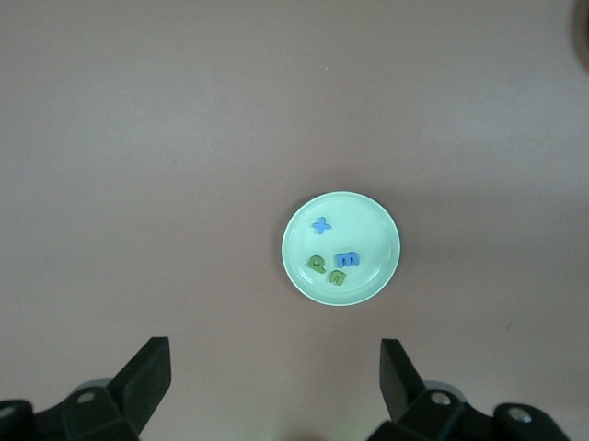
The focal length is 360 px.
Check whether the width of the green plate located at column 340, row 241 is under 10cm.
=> no
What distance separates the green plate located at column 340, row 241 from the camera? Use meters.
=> About 0.622m.
